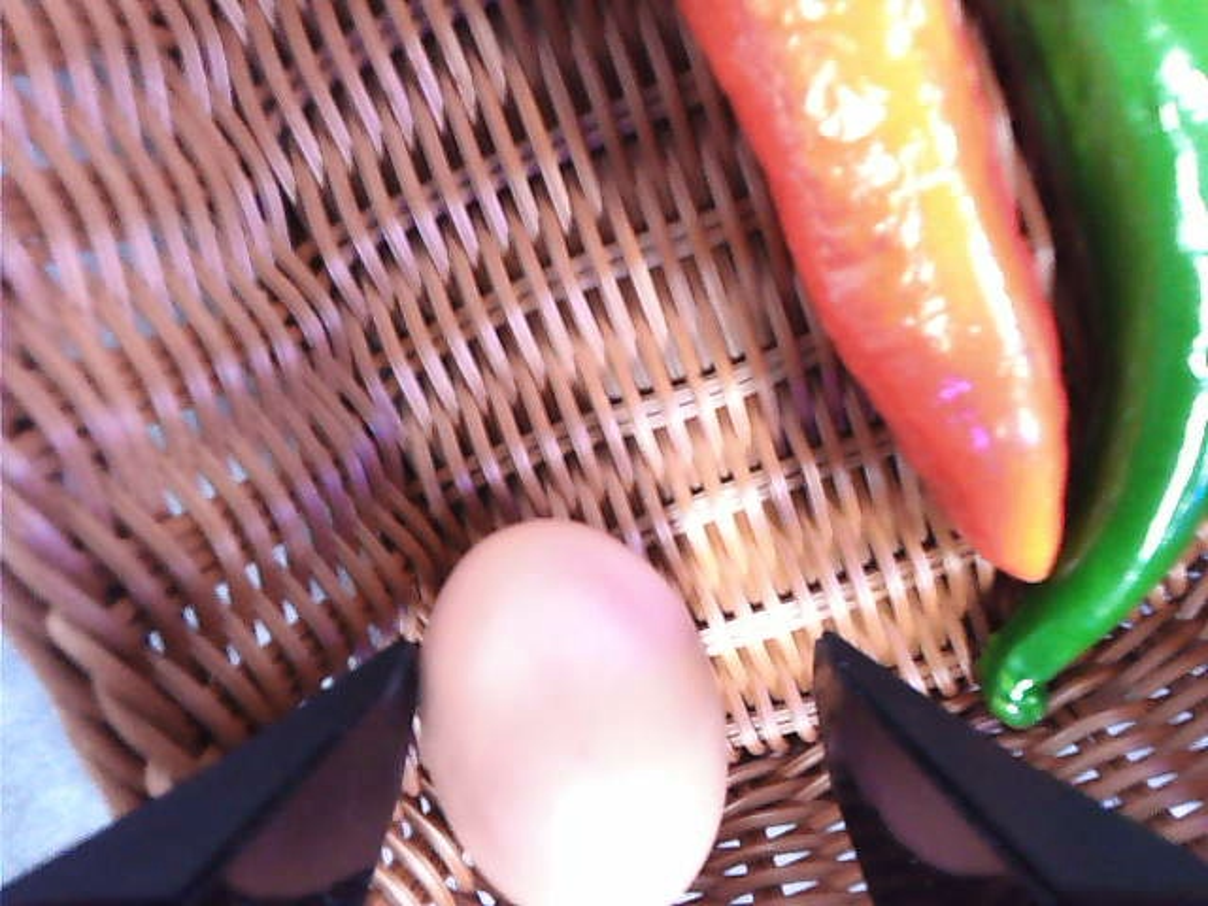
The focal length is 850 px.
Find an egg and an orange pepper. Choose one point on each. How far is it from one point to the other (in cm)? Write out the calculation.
Egg: pixel (572, 716), depth ~ 11.0 cm
Orange pepper: pixel (857, 95), depth ~ 10.3 cm
Offset across the image ~ 8.4 cm
Depth offset = 11.0 - 10.3 = 0.7 cm
Distance = sqrt(offset across the image**2 + depth offset**2) = sqrt(8.4**2 + 0.7**2) = 8.4 cm
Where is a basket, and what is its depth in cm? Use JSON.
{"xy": [380, 282], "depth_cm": 13.6}
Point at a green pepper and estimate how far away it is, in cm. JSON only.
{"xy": [1108, 74], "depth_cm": 10.6}
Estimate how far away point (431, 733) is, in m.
0.12
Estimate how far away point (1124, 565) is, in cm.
12.9
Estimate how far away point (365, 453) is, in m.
0.14
